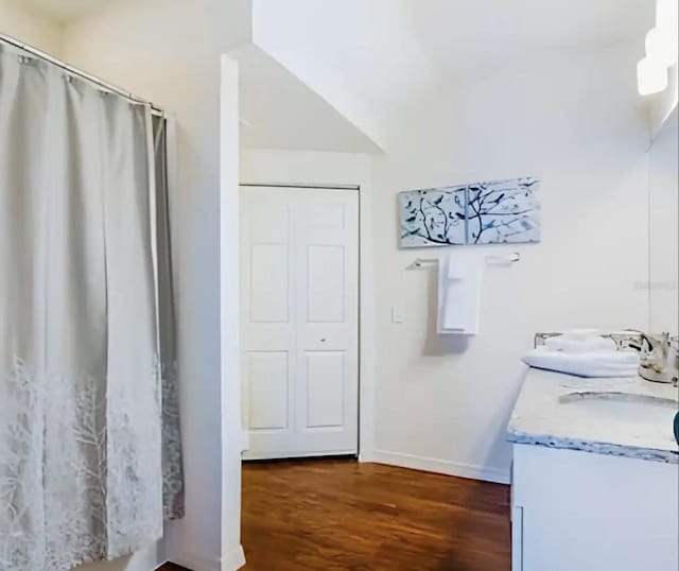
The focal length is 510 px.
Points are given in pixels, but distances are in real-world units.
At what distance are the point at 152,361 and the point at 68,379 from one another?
1.08ft

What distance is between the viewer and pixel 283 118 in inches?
108

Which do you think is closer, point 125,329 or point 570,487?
point 570,487

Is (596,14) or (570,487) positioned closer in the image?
(570,487)

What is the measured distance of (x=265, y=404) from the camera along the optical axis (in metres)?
3.45

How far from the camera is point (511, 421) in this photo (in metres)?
1.26

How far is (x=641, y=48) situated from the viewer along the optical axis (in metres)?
2.65

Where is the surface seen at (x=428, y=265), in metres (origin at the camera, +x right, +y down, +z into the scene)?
(0.56, -0.12, 3.25)

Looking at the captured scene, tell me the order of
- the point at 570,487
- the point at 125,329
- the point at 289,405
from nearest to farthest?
the point at 570,487 → the point at 125,329 → the point at 289,405

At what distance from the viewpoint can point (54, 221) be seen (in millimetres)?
1657

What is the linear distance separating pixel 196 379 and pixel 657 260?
1.81 m

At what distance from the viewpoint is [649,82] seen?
1.86 meters

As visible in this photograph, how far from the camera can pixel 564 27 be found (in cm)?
255

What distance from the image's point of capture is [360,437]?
11.3 ft

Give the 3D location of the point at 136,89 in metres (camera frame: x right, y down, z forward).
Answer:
(-0.90, -0.86, 2.25)

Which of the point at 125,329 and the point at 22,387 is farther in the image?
the point at 125,329

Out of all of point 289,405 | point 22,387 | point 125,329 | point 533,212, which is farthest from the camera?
point 289,405

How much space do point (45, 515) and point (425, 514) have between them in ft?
5.80

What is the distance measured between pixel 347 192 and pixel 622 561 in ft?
9.00

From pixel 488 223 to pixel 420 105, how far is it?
88cm

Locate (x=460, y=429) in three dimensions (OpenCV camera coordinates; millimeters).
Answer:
(750, 887, 3154)

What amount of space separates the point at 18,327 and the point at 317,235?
2142 mm

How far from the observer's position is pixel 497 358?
3059 mm
